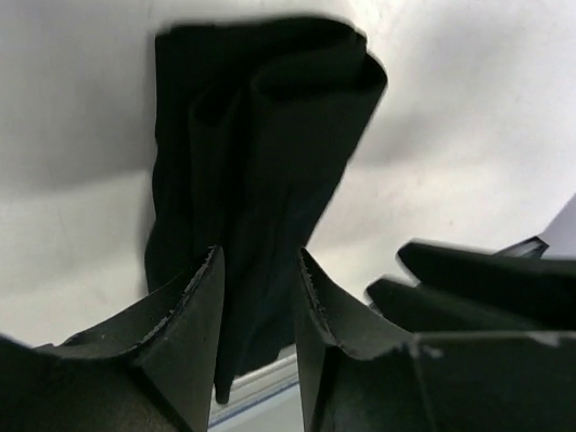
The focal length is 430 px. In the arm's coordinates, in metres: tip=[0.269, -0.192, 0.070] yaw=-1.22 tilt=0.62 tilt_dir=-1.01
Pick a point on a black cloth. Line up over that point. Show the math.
Black cloth: pixel (267, 103)
Going straight down, the gripper lands at: (226, 215)
Gap right in the picture ≈ 0.013 m
Gap up in the picture ≈ 0.048 m
Picture right, in the arm's axes = (cos(yaw), sin(yaw)) = (cos(-1.22), sin(-1.22)) = (0.344, -0.939)
Picture up, in the arm's axes = (-sin(yaw), cos(yaw)) = (0.939, 0.344)
Move = gap right * picture right + gap up * picture up = 0.013 * (0.344, -0.939) + 0.048 * (0.939, 0.344) = (0.050, 0.004) m
Goal = tip + move = (0.269, -0.192) + (0.050, 0.004) = (0.319, -0.188) m
Length of the move = sqrt(0.050^2 + 0.004^2) = 0.050 m
Lined up before the move (within 0.02 m)? 0.050 >= 0.02, so no
